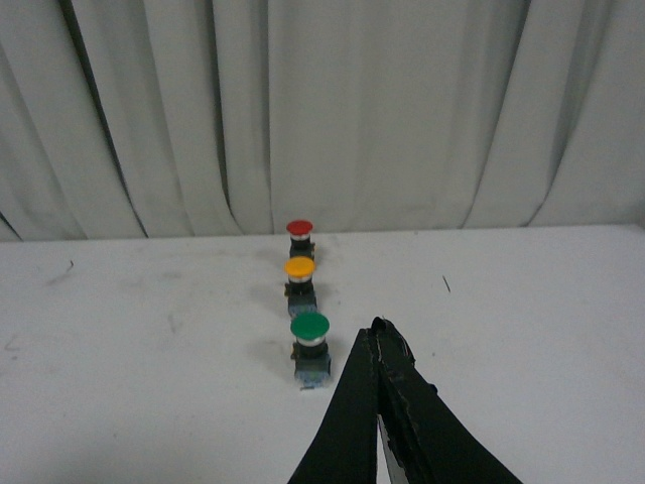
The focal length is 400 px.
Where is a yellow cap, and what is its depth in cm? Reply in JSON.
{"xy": [298, 267], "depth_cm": 47.8}
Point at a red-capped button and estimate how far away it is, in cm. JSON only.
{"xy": [298, 227], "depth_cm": 57.2}
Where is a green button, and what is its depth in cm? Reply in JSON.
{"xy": [309, 327], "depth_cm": 38.5}
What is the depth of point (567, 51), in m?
0.53
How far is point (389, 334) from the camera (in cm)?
9.6
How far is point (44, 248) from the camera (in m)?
0.69
